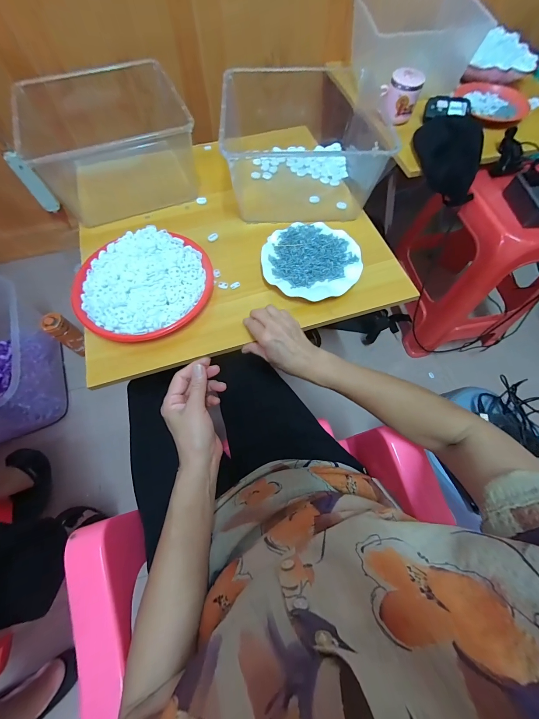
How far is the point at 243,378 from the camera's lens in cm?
51.9

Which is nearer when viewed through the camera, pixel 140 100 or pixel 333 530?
pixel 333 530

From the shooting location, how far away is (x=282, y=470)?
432 mm

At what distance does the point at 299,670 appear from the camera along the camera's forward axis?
7.25 inches

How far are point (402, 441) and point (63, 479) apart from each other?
3.097 ft

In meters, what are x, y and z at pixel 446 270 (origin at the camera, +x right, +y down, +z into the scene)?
(0.590, -0.296, 0.921)

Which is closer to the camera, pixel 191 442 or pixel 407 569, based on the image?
pixel 407 569

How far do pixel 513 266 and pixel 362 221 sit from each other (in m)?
0.397

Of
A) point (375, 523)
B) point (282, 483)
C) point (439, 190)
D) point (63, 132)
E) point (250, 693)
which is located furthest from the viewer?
point (63, 132)

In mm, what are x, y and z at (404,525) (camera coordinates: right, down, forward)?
(126, 156, 260)

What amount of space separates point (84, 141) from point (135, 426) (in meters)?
0.944

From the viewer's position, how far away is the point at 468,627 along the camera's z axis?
0.180 m

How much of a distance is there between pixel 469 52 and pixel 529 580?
1.096 m

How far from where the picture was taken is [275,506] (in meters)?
0.345

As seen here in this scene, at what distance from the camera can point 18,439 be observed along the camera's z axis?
80.1 cm

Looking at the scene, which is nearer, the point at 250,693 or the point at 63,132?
the point at 250,693

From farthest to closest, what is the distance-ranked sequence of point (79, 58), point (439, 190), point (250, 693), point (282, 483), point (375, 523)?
point (79, 58)
point (439, 190)
point (282, 483)
point (375, 523)
point (250, 693)

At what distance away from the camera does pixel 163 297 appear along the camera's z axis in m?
0.478

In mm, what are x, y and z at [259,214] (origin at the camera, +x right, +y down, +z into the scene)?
(-22, -312, 597)

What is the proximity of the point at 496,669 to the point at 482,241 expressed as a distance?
0.787 metres

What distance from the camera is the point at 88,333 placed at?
1.492 feet

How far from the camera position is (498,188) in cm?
65.8

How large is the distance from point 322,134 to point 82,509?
4.563 feet
